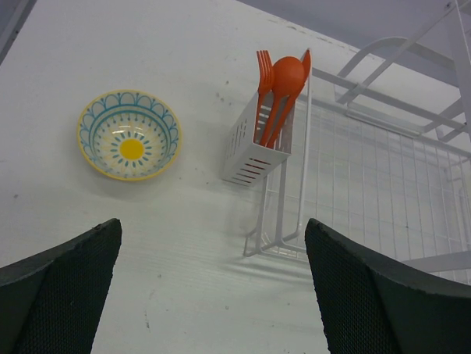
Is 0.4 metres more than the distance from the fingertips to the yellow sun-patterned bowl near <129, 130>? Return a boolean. true
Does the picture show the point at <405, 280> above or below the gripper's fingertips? below
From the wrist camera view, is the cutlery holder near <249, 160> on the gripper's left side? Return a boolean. false
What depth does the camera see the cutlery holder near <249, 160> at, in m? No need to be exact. ~0.37 metres
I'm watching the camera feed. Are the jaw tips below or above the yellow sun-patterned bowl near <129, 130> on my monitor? below
